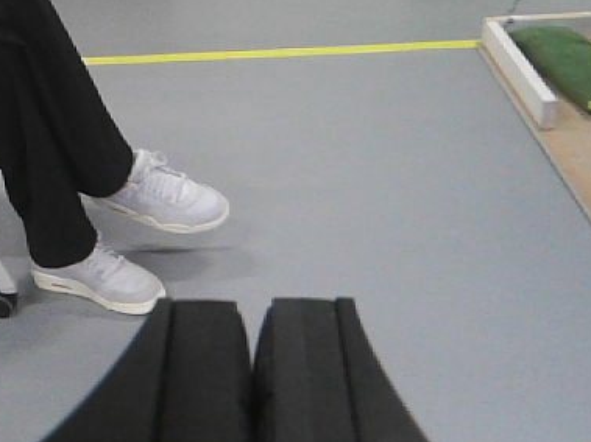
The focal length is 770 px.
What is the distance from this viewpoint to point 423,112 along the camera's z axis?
201.8 centimetres

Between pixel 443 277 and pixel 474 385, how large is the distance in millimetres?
261

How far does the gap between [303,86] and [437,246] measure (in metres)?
0.777

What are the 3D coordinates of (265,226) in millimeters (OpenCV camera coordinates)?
(-64, 11, 1641)

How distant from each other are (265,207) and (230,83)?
25.09 inches

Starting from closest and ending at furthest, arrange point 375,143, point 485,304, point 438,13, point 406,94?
point 485,304
point 375,143
point 406,94
point 438,13

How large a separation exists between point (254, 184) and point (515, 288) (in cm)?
61.9

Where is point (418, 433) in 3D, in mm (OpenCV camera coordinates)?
(16, 28, 108)

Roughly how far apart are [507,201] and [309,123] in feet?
1.830

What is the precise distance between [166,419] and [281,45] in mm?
2368

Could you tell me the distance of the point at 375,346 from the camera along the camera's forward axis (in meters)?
1.303

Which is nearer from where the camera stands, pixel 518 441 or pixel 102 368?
pixel 518 441

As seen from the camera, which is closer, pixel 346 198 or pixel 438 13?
pixel 346 198

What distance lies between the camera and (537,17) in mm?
2273

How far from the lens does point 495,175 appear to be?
176.8 cm

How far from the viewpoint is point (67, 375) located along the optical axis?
1314 mm

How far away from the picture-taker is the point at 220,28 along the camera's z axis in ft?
8.333

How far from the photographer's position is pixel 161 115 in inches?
80.83

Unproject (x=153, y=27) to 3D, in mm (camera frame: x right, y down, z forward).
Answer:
(-484, -661, 2563)

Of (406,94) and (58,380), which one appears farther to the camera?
(406,94)

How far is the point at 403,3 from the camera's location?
2.652m

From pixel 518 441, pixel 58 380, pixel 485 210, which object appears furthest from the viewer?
pixel 485 210

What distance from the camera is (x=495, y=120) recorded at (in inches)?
77.41
